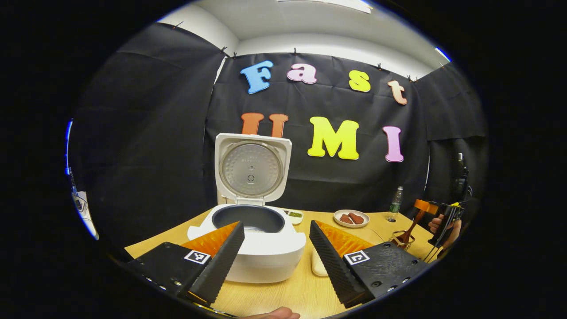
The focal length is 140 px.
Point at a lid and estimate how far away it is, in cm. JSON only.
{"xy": [253, 156], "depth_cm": 40.3}
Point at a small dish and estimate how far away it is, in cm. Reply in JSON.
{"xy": [341, 212], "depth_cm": 69.3}
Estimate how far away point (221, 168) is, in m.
0.386
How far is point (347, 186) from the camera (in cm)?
82.9
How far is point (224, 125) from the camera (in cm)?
87.5
